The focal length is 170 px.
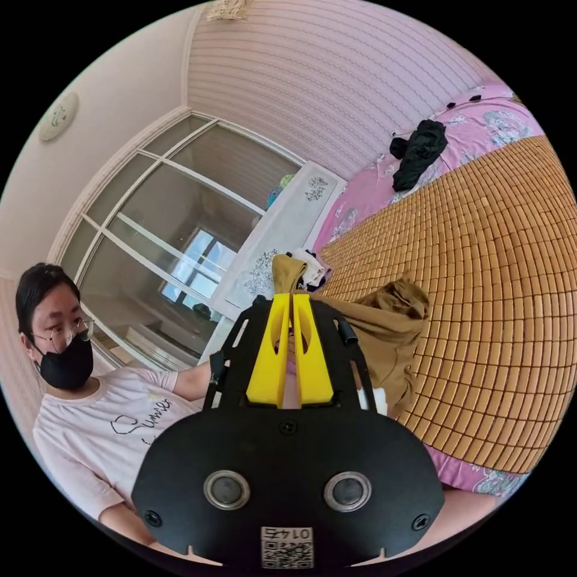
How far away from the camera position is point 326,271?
2.772 ft

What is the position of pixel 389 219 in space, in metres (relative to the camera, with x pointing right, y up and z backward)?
(0.432, 0.320, -0.611)

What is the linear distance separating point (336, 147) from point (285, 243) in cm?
117.4

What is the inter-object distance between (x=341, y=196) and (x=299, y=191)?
42.2cm

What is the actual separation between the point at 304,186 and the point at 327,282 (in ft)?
3.792

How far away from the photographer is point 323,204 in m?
1.449

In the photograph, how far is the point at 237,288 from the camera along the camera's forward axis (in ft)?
4.022

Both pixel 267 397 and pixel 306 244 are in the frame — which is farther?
pixel 306 244

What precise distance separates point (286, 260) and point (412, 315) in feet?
2.400

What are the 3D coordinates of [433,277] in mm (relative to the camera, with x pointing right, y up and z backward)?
(354, 39, -323)

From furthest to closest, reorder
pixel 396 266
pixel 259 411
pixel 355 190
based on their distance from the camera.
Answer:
1. pixel 355 190
2. pixel 396 266
3. pixel 259 411

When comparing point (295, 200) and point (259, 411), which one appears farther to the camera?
point (295, 200)

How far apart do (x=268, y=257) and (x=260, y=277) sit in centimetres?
17.1

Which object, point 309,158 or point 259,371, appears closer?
point 259,371

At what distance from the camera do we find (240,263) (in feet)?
4.115

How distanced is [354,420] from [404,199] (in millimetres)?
830

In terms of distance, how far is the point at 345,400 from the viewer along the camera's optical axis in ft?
0.180

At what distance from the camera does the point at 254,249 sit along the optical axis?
4.194ft

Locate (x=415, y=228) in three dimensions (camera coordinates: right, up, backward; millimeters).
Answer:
(419, 214, -440)

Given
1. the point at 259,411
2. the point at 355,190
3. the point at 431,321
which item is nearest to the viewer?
the point at 259,411

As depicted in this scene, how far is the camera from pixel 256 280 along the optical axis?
4.101 feet

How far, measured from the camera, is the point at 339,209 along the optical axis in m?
1.343

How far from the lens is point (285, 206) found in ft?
4.514
